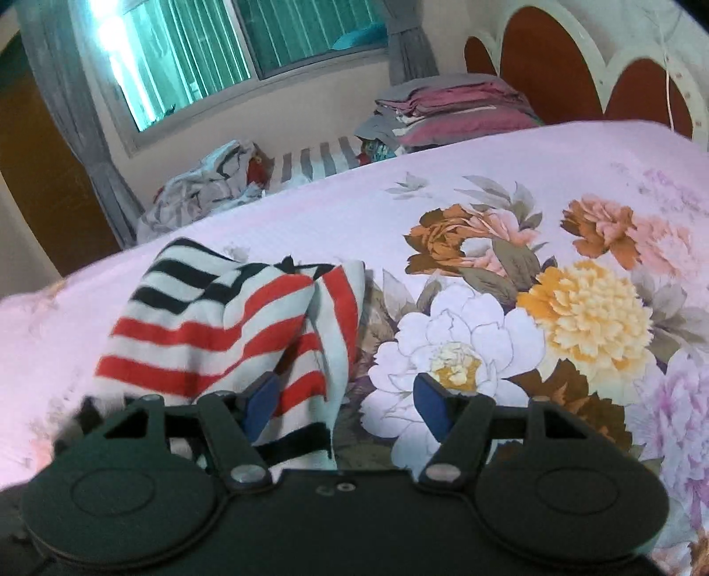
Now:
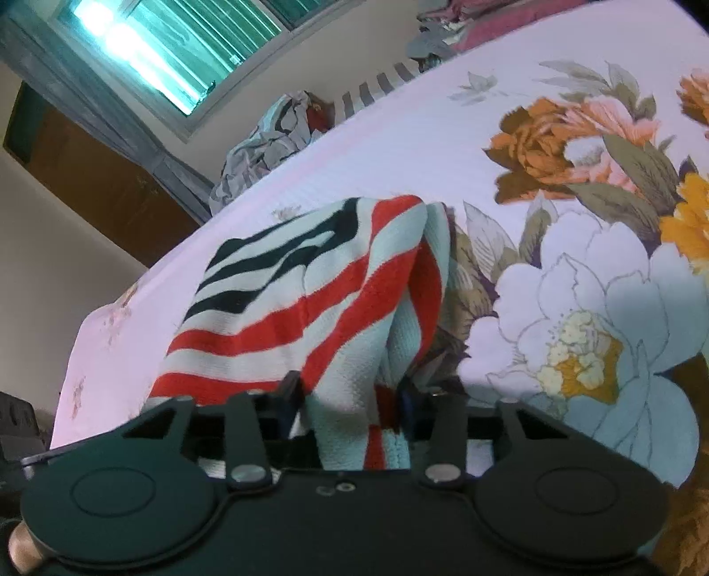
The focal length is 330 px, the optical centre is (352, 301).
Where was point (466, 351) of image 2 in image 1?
[375, 361]
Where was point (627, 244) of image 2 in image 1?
[491, 306]
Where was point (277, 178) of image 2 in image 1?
[228, 220]
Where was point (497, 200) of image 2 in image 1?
[407, 272]
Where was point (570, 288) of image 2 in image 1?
[448, 328]
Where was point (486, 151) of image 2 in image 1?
[405, 236]
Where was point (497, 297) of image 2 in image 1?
[398, 330]
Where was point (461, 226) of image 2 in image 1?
[378, 285]
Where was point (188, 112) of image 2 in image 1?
[142, 128]
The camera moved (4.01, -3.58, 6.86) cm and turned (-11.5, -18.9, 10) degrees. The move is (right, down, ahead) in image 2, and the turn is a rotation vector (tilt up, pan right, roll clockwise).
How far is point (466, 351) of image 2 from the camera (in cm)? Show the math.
In image 1: (375, 361)
Lens distortion: small
With the camera's turn undone = (375, 361) rotated by (11.5, 18.9, -10) degrees = (495, 281)
Shift in y = 281 - 351 = -70 px
Pixels from centre = 281 - 301 = -20 px
Depth = (focal length × move down - pixels from centre × move ahead) / shift = (330 × (-3.58) - (-20) × 6.86) / (-70) = (-1181.4 - (-137.2)) / (-70) = -1044.2 / (-70) = 14.9 cm
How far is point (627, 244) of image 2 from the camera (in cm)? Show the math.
In image 1: (491, 306)
Lens distortion: too large to triangulate
Estimated depth ≈ 11.1 cm
